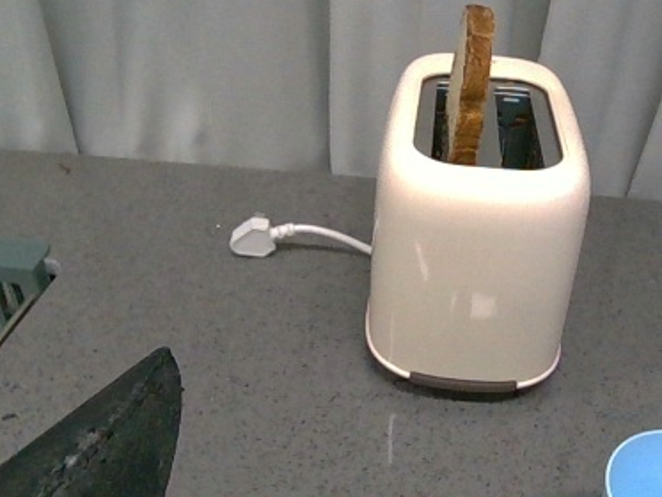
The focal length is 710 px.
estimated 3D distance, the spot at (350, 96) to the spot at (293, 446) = 37.3 cm.
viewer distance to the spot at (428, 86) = 50.1 cm.
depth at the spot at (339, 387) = 48.6 cm.
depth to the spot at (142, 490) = 9.0 cm.
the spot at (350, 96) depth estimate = 69.8 cm.
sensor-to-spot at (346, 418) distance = 46.4 cm.
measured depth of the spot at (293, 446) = 44.6 cm.
